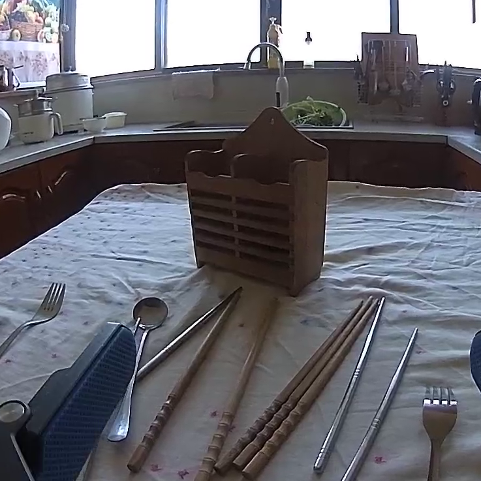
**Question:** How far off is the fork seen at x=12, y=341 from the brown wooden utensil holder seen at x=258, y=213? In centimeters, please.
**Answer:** 28.0 cm.

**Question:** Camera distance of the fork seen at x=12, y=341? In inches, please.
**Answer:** 11.4 in.

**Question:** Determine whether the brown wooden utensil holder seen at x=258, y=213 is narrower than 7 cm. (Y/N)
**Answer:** N.

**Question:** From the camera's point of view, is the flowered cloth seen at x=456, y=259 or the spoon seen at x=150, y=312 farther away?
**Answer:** The flowered cloth.

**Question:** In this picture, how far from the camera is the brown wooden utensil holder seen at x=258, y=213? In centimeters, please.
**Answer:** 40.4 cm.

